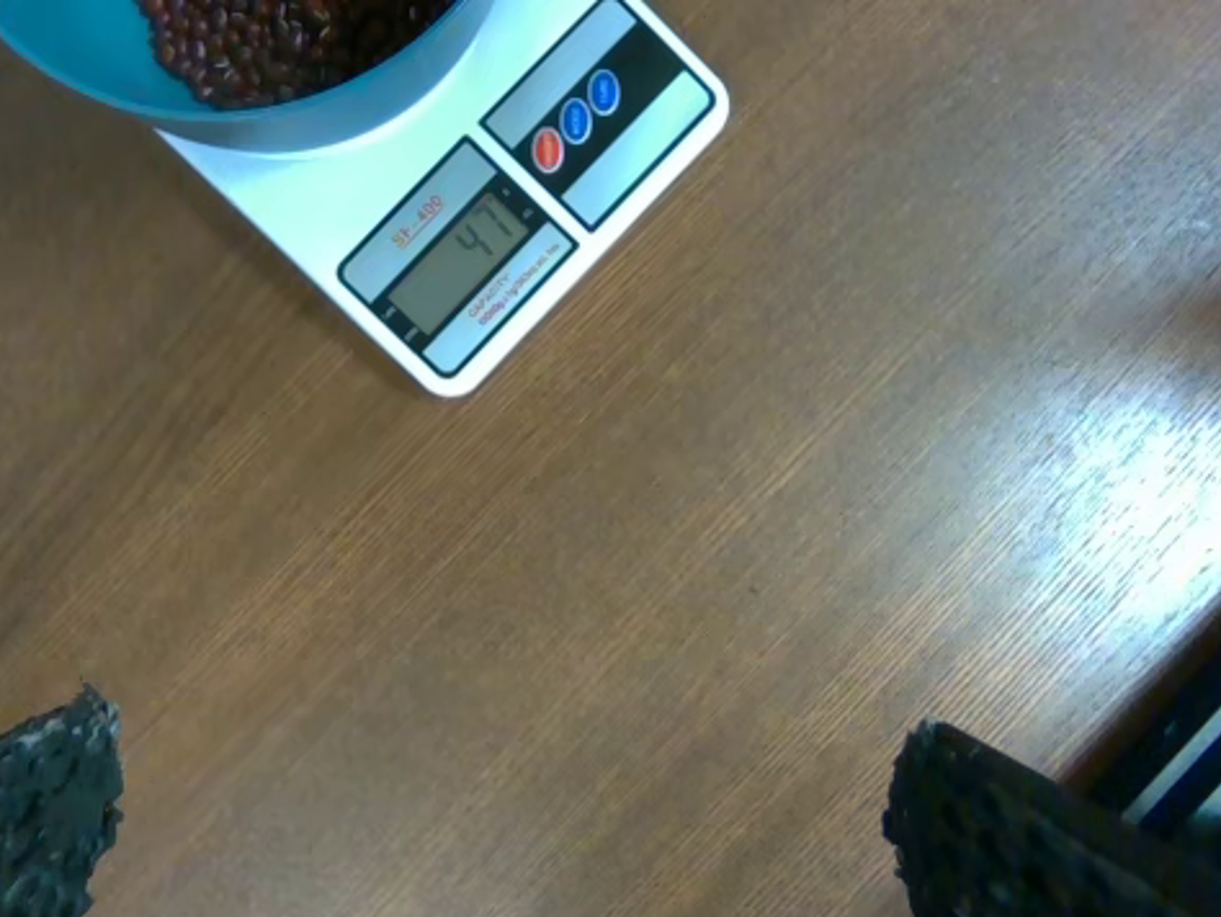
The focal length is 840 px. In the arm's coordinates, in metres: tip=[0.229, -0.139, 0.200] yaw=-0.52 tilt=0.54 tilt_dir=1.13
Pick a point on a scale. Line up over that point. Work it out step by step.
Scale: pixel (452, 217)
Where the gripper would land: (542, 608)
Offset right in the picture ≈ -0.033 m
Offset up in the picture ≈ 0.138 m
Picture right, in the arm's axes = (cos(yaw), sin(yaw)) = (cos(-0.52), sin(-0.52)) = (0.868, -0.497)
Picture up, in the arm's axes = (-sin(yaw), cos(yaw)) = (0.497, 0.868)
Move = offset right × picture right + offset up × picture up = -0.033 × (0.868, -0.497) + 0.138 × (0.497, 0.868) = (0.040, 0.136) m
Goal = tip + move = (0.229, -0.139) + (0.040, 0.136) = (0.269, -0.003) m
Distance to move = √(0.040² + 0.136²) = 0.142 m
Lined up already (within 0.02 m)? 0.142 ≥ 0.02, so no
